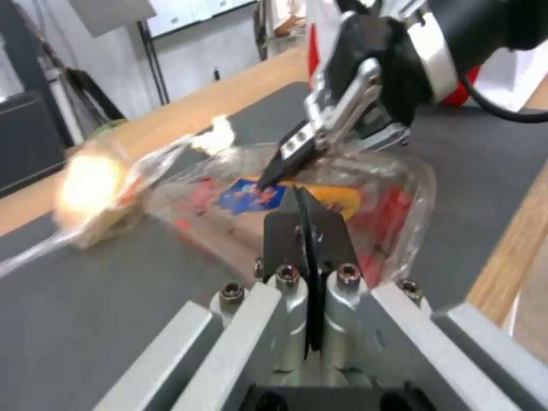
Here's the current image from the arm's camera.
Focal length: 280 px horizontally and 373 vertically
Seen from the camera, pixel [20, 177] lies at a depth of 17.2 inches.
The 3D distance between pixel [472, 240] and pixel [291, 262] comes to 5.9 inches.
Pixel [291, 262] is at a depth of 4.0 inches.
